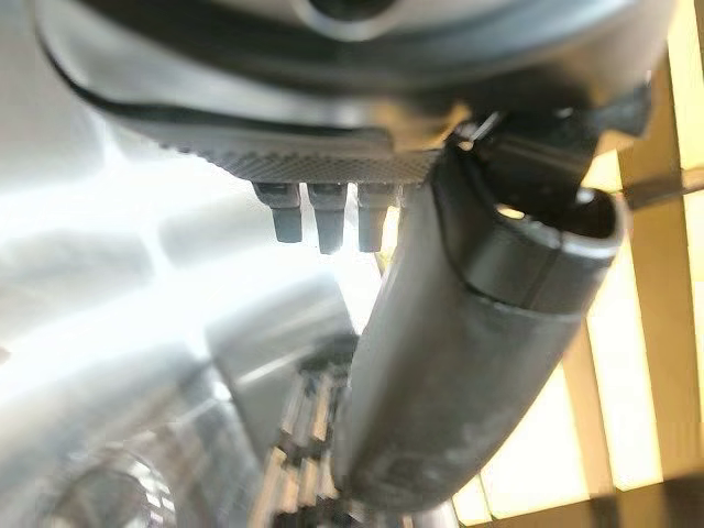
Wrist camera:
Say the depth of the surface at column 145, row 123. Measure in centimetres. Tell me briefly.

The range from the camera to the surface at column 145, row 123 is 5.9 cm.

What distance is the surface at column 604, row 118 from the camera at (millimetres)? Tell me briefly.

The surface at column 604, row 118 sits 53 mm from the camera.

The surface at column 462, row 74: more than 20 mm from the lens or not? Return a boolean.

True

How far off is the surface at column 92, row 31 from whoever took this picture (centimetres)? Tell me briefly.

Looking through the camera, the surface at column 92, row 31 is about 4.4 cm away.

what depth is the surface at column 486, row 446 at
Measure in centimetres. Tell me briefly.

The surface at column 486, row 446 sits 6.8 cm from the camera.

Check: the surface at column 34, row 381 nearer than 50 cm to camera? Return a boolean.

True

